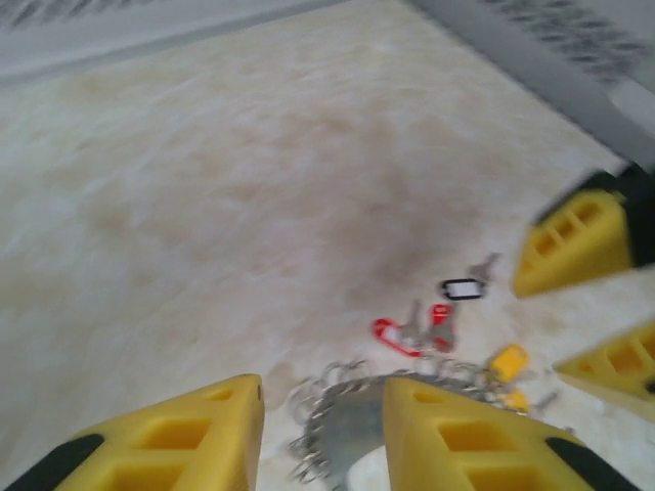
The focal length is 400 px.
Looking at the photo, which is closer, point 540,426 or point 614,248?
point 540,426

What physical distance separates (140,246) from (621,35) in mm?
701

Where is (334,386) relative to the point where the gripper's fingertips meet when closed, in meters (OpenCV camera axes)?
(0.010, 0.078, 0.235)

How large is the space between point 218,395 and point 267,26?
2.058 ft

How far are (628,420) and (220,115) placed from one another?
51.8 centimetres

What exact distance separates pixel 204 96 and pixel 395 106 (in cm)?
25.0

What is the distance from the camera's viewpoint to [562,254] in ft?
0.626

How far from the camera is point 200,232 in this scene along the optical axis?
1.255 ft

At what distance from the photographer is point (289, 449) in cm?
29.7

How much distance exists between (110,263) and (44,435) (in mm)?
138

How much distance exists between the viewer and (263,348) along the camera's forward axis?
0.335 m

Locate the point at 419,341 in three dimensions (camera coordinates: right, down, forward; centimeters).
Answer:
(8.9, 8.4, 36.4)

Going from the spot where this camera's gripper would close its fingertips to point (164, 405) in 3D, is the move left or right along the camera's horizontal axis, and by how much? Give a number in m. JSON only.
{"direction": "left", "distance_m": 0.030}

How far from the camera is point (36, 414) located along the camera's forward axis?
279 mm

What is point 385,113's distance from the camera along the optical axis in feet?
1.746

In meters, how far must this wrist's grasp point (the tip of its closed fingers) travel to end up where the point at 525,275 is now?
0.150

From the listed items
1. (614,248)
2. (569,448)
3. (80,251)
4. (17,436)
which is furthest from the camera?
(80,251)

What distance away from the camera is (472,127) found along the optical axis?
0.553m

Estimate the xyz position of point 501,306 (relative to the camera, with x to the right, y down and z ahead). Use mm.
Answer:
(182, 58, 402)

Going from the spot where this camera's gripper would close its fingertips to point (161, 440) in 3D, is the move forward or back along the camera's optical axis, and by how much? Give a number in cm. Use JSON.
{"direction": "back", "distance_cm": 2.1}

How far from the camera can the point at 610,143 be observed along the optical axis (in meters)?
0.646

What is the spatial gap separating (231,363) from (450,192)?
31.5 cm

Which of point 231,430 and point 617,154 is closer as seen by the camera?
point 231,430

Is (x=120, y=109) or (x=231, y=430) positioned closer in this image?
(x=231, y=430)

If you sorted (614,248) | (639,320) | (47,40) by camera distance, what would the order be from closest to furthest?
(614,248) → (639,320) → (47,40)

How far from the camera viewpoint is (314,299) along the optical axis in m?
0.368

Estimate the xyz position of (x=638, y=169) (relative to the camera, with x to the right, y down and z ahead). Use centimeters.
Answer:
(14.3, -3.6, 17.9)
